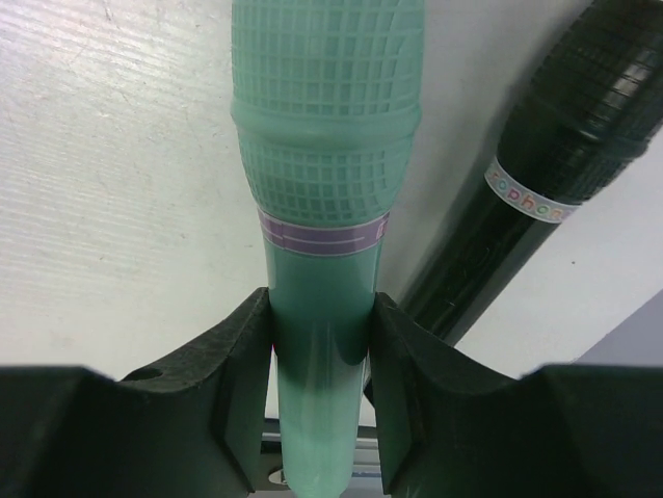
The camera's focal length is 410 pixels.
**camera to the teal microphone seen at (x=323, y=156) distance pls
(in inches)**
3.3

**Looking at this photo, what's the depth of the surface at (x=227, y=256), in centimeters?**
19.0

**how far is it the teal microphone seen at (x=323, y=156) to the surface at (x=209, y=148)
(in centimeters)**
8.6

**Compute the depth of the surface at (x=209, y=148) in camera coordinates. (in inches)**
6.1

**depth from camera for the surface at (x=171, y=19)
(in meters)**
0.126

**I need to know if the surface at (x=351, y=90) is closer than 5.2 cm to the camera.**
nope

